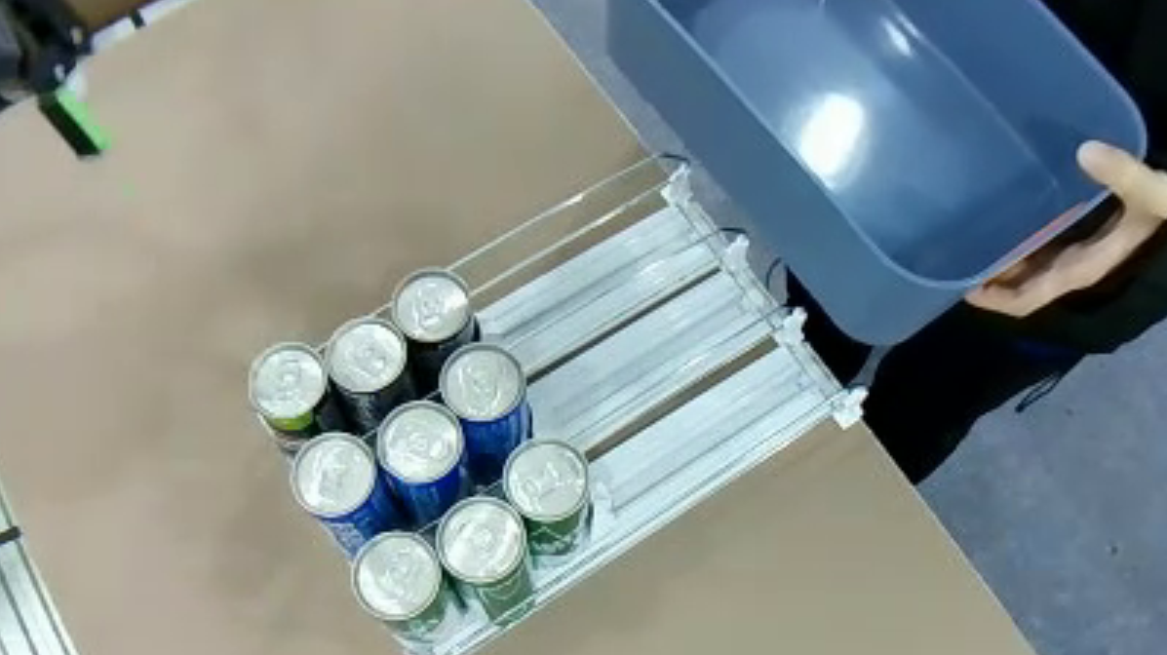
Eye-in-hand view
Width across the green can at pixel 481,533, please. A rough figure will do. 48 mm
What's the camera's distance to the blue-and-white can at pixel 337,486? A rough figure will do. 590 mm
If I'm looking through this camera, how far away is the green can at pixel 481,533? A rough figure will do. 595 mm
